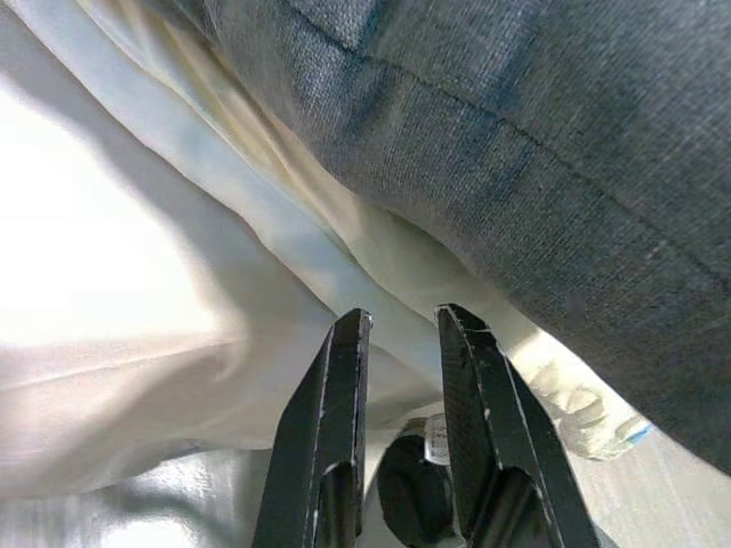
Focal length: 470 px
d_depth(the spot at (378, 178), the spot at (707, 127)) (mm)	32
Distance (the spot at (491, 234), the spot at (378, 178)) (mm)	25
the spot at (491, 234) depth (mm)	89
the spot at (40, 523) to the spot at (169, 104) dist (mm)	482
measured depth of the spot at (594, 42) (mm)	66
